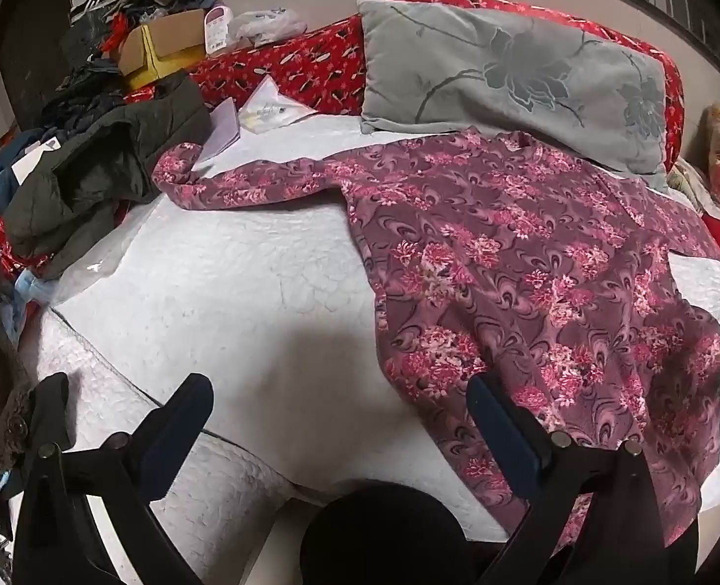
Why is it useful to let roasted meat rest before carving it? Resting lets the meat hold on to more of its juices when it is cut.
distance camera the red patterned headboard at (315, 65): roughly 53.3 centimeters
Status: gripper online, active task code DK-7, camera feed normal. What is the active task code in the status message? The active task code is DK-7.
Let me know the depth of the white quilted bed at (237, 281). roughly 27.5 centimeters
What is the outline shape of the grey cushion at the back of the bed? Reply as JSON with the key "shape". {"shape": "rectangular"}
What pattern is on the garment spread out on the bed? Pink flowers and swirls
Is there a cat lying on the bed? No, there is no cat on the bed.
